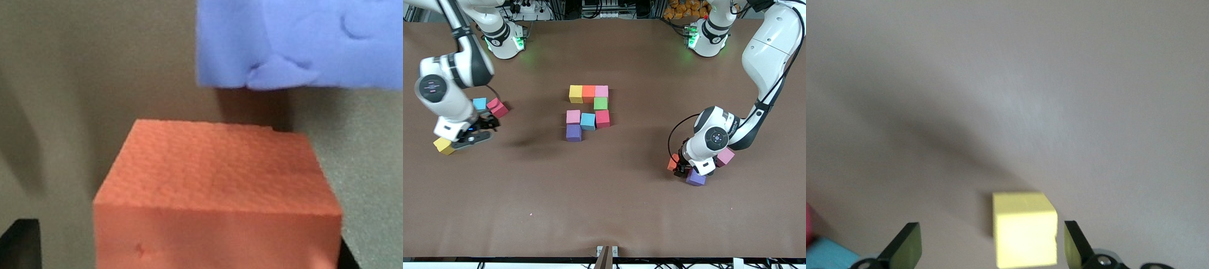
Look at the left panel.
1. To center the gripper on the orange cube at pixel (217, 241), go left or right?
Right
